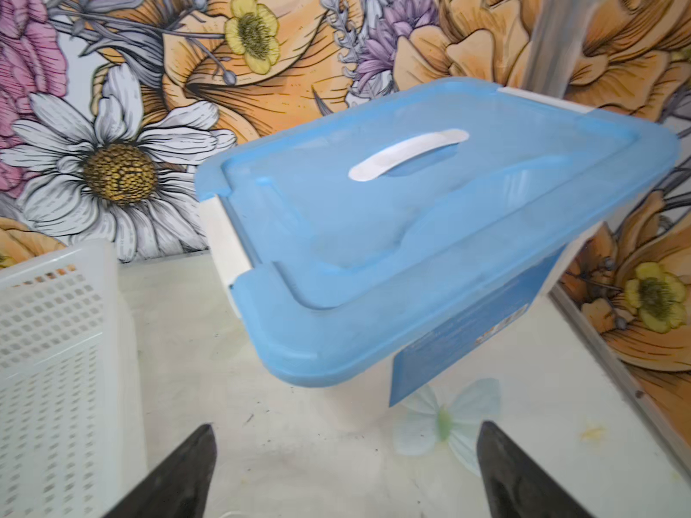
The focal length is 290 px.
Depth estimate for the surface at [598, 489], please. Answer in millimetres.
232 millimetres

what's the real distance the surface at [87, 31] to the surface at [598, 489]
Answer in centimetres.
63.6 centimetres

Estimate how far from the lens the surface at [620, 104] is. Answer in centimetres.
31.7 centimetres

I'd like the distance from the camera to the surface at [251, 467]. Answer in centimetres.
25.4 centimetres

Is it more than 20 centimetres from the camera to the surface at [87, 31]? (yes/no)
yes

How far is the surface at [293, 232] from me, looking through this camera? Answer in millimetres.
191 millimetres

